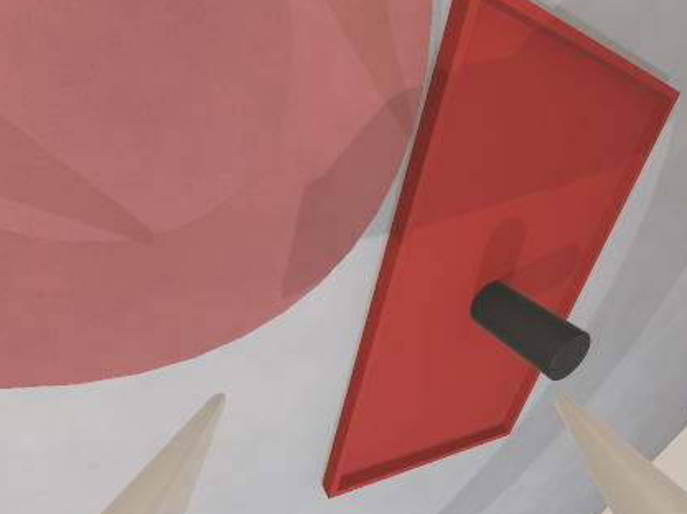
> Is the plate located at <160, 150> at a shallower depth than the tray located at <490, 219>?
yes
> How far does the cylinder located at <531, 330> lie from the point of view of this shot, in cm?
Maybe 20.1 centimeters.
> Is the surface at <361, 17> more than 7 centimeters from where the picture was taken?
yes
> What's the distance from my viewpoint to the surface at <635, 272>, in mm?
334 millimeters or so.
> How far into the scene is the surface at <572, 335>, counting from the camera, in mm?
I'd estimate 189 millimeters.
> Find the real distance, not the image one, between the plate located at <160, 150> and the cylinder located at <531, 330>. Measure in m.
0.192 meters
